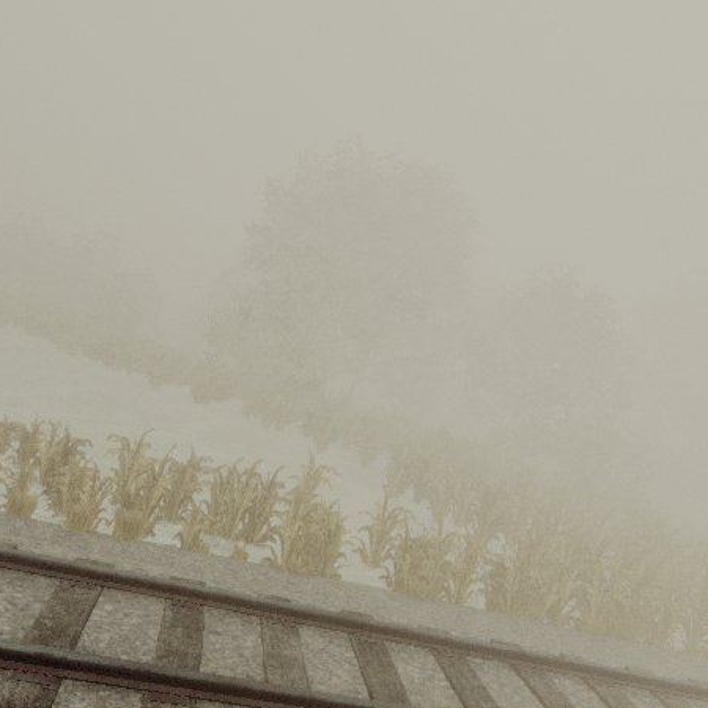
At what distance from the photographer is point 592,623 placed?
982 centimetres

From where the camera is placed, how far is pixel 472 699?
20.4ft

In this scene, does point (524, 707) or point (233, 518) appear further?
point (233, 518)

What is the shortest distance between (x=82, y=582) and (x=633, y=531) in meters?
15.9

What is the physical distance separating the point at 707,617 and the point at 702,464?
2755 centimetres

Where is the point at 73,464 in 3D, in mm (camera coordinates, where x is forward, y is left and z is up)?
(8667, 5038, -1991)

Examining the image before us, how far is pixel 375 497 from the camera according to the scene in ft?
55.7

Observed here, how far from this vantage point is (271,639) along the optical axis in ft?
19.7

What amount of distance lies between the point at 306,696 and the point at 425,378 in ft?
90.7

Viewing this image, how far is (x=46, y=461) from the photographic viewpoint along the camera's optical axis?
966 cm

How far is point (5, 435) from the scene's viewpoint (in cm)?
945

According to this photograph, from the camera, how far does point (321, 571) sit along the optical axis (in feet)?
31.4

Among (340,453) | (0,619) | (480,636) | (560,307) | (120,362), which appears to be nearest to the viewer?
(0,619)

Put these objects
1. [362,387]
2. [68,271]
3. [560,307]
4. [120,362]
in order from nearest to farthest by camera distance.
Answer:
[120,362], [560,307], [68,271], [362,387]

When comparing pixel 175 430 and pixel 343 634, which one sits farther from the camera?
pixel 175 430

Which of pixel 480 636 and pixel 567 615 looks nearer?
pixel 480 636

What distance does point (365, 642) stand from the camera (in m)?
6.62

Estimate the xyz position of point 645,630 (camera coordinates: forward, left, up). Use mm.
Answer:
(11719, -6423, -6133)
